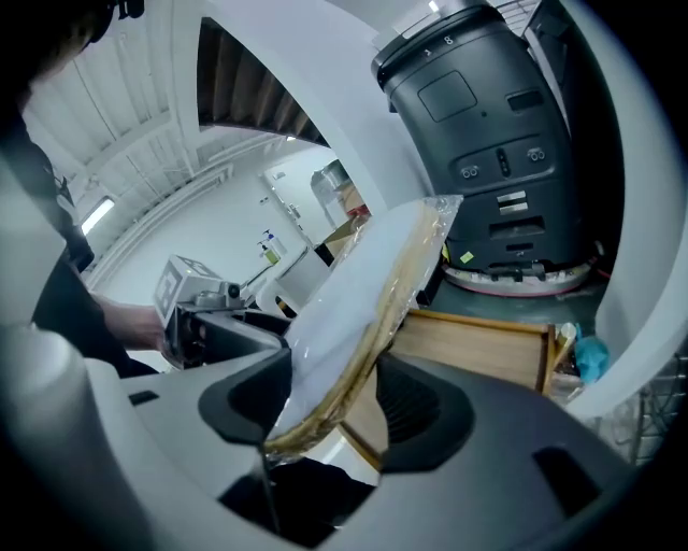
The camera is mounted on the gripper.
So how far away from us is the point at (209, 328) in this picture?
Approx. 11.9cm
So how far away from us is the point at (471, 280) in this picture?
Approx. 60.2cm
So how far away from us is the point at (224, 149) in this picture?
Approx. 187.3cm
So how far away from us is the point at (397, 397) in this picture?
Approx. 6.7cm
